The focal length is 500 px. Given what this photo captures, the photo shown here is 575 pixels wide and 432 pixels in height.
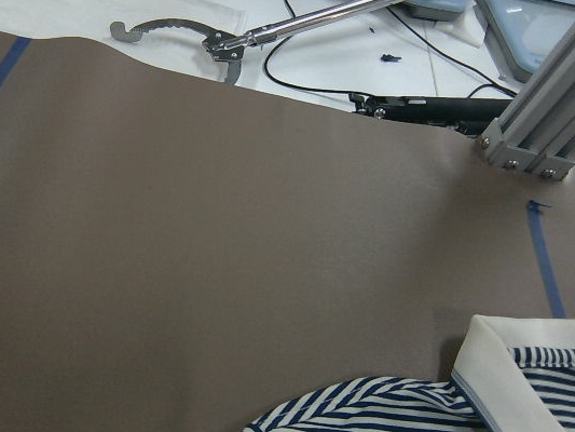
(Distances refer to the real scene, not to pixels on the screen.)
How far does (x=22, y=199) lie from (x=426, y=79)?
52.5cm

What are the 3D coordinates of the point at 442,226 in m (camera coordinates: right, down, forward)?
(0.109, 0.007, 0.359)

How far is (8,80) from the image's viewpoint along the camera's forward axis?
0.339 metres

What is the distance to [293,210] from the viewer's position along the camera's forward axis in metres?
0.335

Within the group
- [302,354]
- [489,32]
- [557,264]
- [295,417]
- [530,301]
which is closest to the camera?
[295,417]

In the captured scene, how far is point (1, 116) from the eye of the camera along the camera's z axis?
31.9 cm

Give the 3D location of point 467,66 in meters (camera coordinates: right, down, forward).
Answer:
(0.247, -0.205, 0.696)

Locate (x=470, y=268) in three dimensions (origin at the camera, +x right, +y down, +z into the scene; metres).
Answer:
(0.123, 0.035, 0.343)

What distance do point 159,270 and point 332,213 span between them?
0.404ft

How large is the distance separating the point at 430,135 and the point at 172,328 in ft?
0.861

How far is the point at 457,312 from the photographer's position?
32.0 cm

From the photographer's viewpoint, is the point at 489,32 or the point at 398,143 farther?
the point at 489,32

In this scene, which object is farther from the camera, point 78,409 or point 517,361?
point 517,361

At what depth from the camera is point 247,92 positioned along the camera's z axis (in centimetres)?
39.2

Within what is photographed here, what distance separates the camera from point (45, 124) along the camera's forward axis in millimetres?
324

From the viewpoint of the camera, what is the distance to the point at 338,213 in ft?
1.125

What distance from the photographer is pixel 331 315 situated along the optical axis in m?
0.296

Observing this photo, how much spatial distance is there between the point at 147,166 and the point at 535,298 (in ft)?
0.893

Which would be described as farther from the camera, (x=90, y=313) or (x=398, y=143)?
(x=398, y=143)

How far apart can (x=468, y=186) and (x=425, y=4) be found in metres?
0.424

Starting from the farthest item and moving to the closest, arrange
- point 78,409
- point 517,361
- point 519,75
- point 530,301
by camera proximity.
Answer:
point 519,75 → point 530,301 → point 517,361 → point 78,409

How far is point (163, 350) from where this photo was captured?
25.9 cm

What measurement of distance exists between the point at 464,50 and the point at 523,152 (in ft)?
1.258
